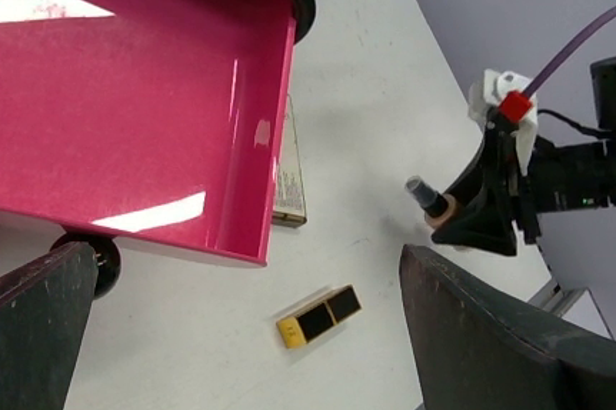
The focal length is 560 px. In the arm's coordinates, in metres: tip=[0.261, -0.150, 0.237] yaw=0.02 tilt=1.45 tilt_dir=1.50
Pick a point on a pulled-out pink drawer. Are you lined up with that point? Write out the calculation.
Pulled-out pink drawer: at (86, 73)
Going straight down, the gripper lands at: (1, 388)
Gap right in the image ≈ -0.025 m (as if seen from straight overhead; perspective puts the point's pixel right of the landing spot)
Gap up in the image ≈ 0.122 m
Image right, in the arm's axes = (cos(yaw), sin(yaw)) = (cos(0.02), sin(0.02)) = (1.000, 0.020)
Image up, in the arm's axes = (-sin(yaw), cos(yaw)) = (-0.020, 1.000)
Move = gap right × image right + gap up × image up = -0.025 × (1.000, 0.020) + 0.122 × (-0.020, 1.000) = (-0.027, 0.121) m
Goal = tip + move = (0.261, -0.150) + (-0.027, 0.121) = (0.234, -0.029) m
Distance to move = √((-0.027)² + 0.121²) = 0.124 m
Lined up (within 0.02 m)? 0.124 ≥ 0.02, so no
